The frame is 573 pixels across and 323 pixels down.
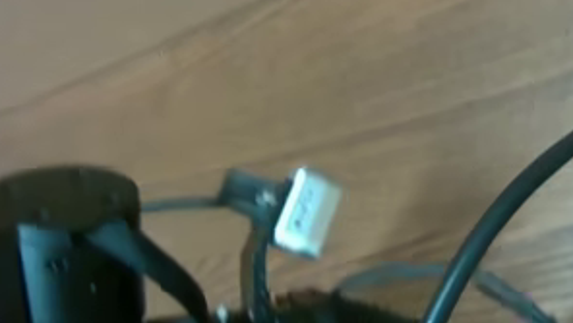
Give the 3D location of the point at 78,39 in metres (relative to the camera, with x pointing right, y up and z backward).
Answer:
(-0.228, 0.136, -0.771)

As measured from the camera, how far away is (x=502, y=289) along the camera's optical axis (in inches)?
16.82

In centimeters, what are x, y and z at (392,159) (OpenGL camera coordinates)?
(8.8, 0.2, -51.6)

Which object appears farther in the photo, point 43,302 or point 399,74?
point 399,74

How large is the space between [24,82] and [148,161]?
25.9 cm

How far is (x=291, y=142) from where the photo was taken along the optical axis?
0.600 metres

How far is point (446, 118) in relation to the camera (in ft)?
1.595

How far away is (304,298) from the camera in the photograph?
0.989 feet

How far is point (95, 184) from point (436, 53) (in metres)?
0.320

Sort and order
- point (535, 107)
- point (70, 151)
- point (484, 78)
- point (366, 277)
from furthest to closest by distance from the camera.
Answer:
1. point (70, 151)
2. point (366, 277)
3. point (484, 78)
4. point (535, 107)

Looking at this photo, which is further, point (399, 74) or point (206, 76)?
point (206, 76)

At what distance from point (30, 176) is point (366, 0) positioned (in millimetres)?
373

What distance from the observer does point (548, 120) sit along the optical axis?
427 mm

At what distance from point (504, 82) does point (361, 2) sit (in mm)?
168

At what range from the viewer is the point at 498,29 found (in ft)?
1.536

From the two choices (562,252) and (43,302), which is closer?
(43,302)

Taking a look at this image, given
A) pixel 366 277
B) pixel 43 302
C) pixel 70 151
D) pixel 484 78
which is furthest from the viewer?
pixel 70 151

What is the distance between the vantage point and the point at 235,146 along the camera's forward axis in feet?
2.140

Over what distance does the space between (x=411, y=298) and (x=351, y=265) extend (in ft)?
0.215

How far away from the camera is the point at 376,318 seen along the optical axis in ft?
1.019

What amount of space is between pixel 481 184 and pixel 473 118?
5.2 cm

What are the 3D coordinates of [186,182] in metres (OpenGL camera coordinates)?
(-0.101, -0.024, -0.696)

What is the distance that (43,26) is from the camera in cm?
74.3
